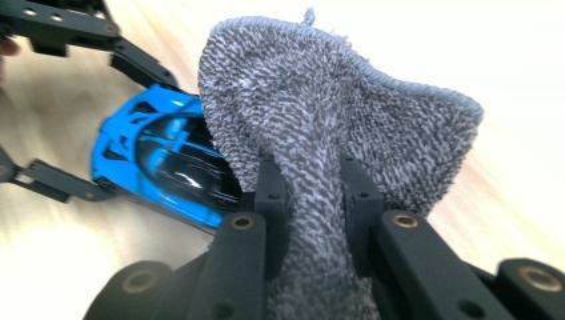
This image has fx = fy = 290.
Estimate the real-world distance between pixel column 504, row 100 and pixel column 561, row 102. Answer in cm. around 3.2 centimeters
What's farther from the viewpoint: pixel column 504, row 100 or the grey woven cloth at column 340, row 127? pixel column 504, row 100
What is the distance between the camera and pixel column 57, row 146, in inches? around 7.3 inches
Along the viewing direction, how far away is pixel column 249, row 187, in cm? around 9.9 centimeters
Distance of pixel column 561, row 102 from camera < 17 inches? yes
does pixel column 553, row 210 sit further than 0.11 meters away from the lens yes
